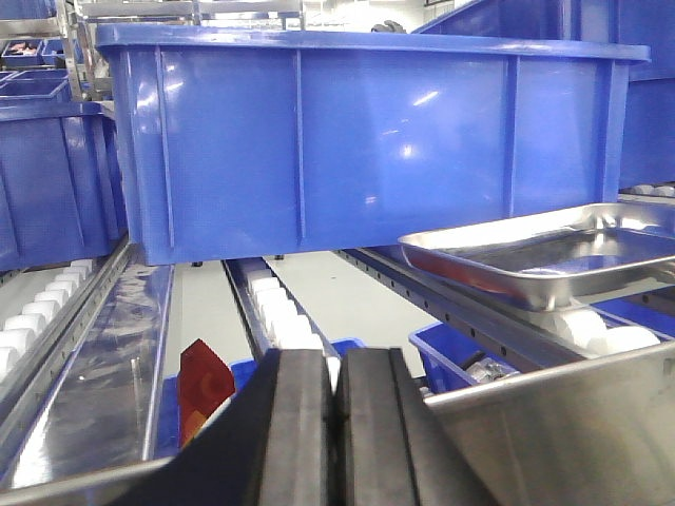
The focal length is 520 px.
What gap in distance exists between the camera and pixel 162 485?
6.4cm

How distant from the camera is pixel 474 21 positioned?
735mm

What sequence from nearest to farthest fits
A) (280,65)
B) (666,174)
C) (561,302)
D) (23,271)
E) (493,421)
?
(493,421) < (561,302) < (280,65) < (23,271) < (666,174)

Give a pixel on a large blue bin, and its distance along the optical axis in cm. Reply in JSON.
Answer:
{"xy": [369, 138], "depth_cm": 42.9}

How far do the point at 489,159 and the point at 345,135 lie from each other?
0.472 ft

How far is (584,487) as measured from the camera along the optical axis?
192mm

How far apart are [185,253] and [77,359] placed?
137 millimetres

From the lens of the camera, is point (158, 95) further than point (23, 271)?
No

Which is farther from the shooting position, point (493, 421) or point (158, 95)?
point (158, 95)

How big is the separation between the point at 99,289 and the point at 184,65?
235mm

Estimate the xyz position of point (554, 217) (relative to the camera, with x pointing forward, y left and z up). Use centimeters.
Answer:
(48.5, -21.2, 1.1)

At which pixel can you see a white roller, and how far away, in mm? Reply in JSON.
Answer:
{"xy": [618, 339], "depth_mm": 273}

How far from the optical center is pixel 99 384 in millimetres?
243

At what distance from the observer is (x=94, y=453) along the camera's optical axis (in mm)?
189

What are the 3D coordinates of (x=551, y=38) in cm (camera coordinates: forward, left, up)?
(61.1, -26.3, 22.3)

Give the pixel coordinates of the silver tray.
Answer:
(550,254)

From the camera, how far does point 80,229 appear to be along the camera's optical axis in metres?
0.581

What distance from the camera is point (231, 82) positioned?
38.4 centimetres

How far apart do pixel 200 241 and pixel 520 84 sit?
0.307 metres

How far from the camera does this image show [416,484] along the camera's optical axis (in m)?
0.068
